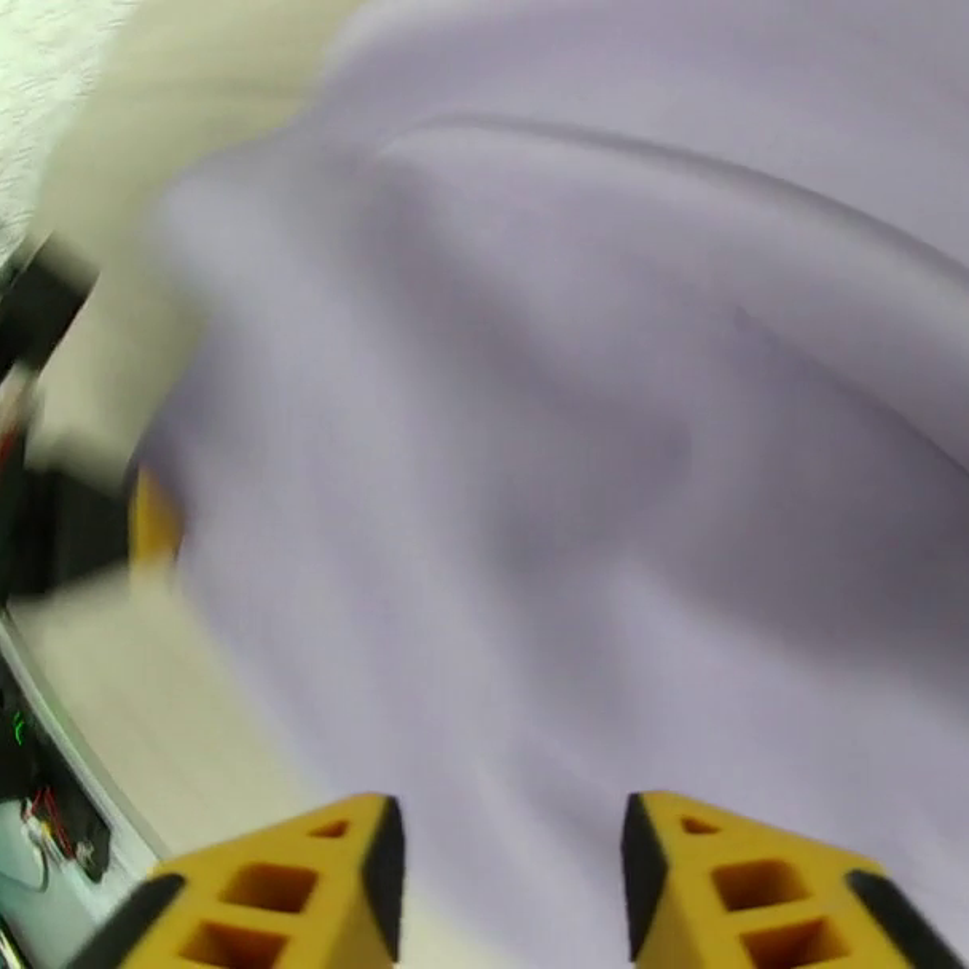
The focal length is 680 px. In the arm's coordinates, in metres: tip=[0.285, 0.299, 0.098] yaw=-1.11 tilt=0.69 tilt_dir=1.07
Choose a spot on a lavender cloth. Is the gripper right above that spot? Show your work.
Lavender cloth: at (657, 477)
Going straight down, the gripper lands at: (679, 699)
Gap right in the picture ~ -0.006 m
Gap up in the picture ~ 0.059 m
Picture right, in the arm's axes = (cos(yaw), sin(yaw)) = (cos(-1.11), sin(-1.11)) = (0.445, -0.896)
Picture up, in the arm's axes = (-sin(yaw), cos(yaw)) = (0.896, 0.445)
Move = gap right * picture right + gap up * picture up = -0.006 * (0.445, -0.896) + 0.059 * (0.896, 0.445) = (0.050, 0.032) m
New position = tip + move = (0.285, 0.299) + (0.050, 0.032) = (0.335, 0.331) m
Distance to move = sqrt(0.050**2 + 0.032**2) = 0.059 m
Lined up (within 0.02 m)? 0.059 >= 0.02, so no
